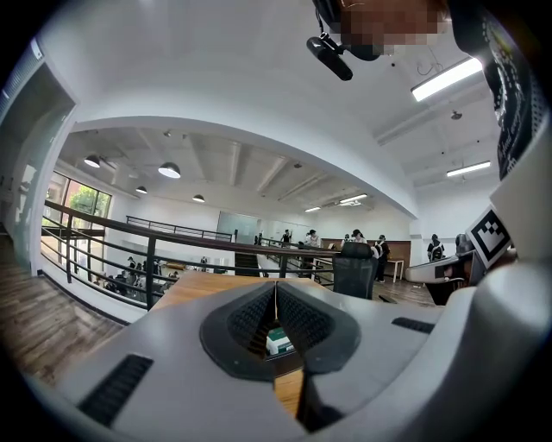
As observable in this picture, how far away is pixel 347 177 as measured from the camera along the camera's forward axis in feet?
5.908

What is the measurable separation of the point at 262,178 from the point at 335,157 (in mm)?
4196

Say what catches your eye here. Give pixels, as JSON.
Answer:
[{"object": "dark railing", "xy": [104, 229]}, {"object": "packet", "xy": [278, 342]}]

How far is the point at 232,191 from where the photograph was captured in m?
5.683

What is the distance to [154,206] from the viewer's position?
454.2 cm

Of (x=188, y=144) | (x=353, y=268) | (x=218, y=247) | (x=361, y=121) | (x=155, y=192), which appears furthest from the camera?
(x=155, y=192)

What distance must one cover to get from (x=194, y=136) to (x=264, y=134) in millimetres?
3213

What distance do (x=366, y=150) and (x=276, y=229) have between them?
424.9 centimetres

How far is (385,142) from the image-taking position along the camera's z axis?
7.121ft

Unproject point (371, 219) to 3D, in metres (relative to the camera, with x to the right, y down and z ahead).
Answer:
(4.033, -0.006, 4.717)

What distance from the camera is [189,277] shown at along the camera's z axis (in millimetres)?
704

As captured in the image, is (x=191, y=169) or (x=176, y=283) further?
(x=191, y=169)

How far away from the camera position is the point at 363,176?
1.825 m

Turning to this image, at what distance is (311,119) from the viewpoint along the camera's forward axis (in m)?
1.594

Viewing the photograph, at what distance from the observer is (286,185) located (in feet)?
18.405

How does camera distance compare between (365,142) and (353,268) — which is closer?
(353,268)

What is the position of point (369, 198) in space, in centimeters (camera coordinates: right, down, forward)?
(402.0, -88.7, 477.9)

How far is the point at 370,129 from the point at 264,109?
2.508m
